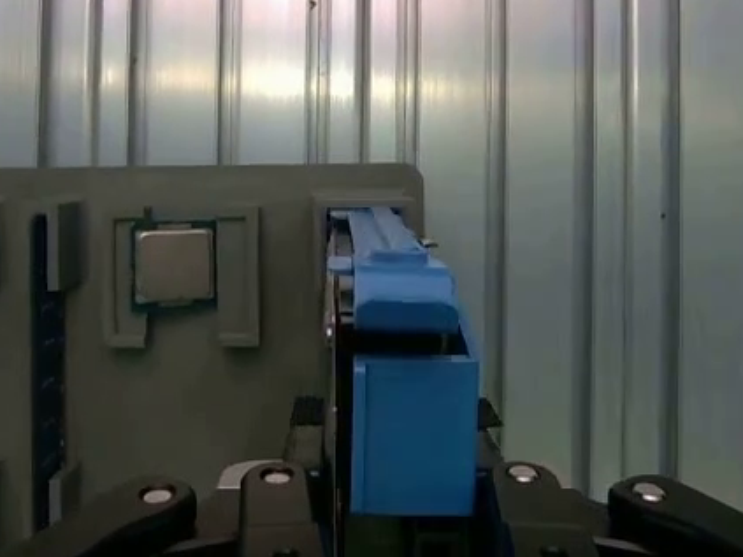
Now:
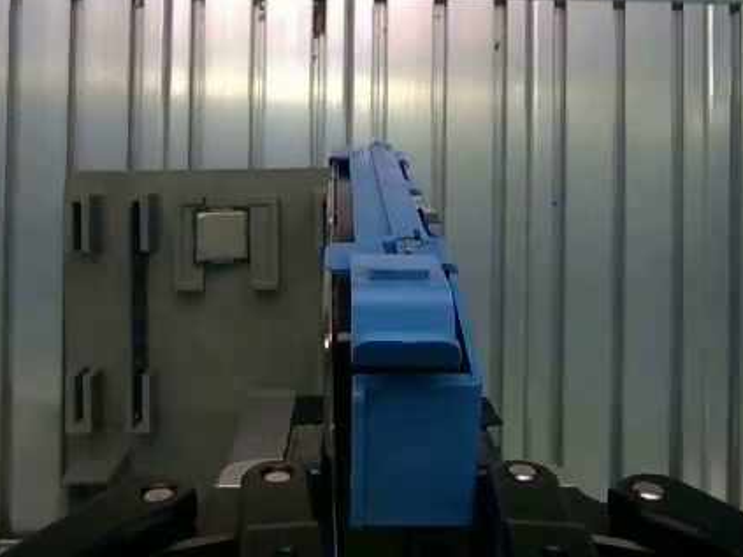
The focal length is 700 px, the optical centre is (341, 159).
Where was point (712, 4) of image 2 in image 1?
out of view
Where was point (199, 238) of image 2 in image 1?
[140, 269]
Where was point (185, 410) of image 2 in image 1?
hidden
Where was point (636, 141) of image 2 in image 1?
out of view
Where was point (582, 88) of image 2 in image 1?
[703, 50]
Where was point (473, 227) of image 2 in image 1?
[546, 253]
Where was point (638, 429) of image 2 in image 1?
out of view
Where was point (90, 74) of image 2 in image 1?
out of view
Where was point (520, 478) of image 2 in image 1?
on the gripper
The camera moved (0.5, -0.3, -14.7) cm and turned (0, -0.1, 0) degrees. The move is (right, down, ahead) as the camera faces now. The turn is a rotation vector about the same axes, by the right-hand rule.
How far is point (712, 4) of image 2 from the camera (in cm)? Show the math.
In image 1: out of view, so can't triangulate
Estimated depth ≈ 46.6 cm
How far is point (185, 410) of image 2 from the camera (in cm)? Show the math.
In image 1: hidden, so can't triangulate
Estimated depth ≈ 44.4 cm
